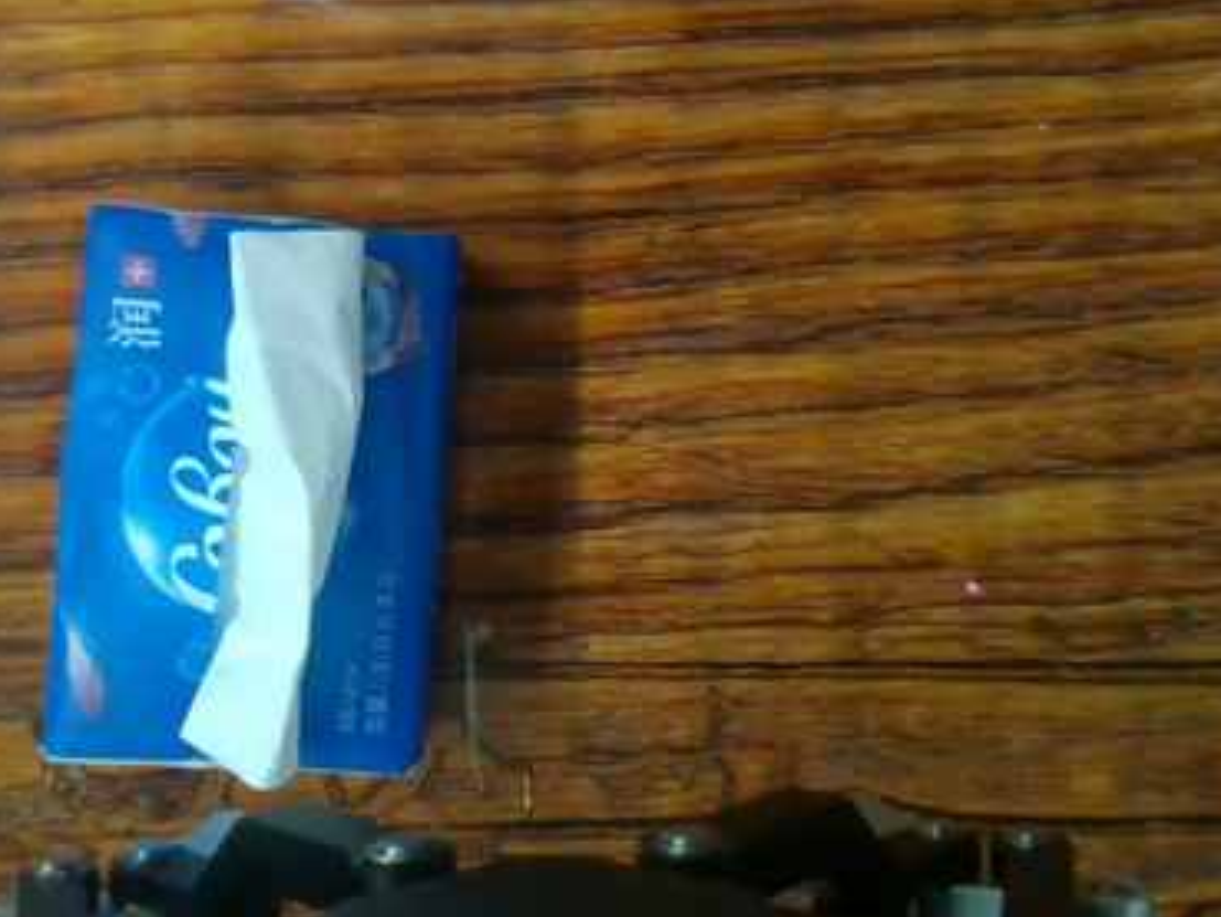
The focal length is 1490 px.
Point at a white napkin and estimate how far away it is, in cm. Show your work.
Location: (292, 352)
Edge pixels: (250, 782), (306, 229)
Size in the image = √((306 − 250)² + (782 − 229)²) = 556 px
Actual size ≈ 13.2 cm
Depth = focal length × actual size / size in the image = 1490 × 13.2 / 556 = 35.4 cm
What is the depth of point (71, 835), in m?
0.415
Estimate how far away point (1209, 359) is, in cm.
42.3
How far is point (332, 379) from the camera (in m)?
0.354
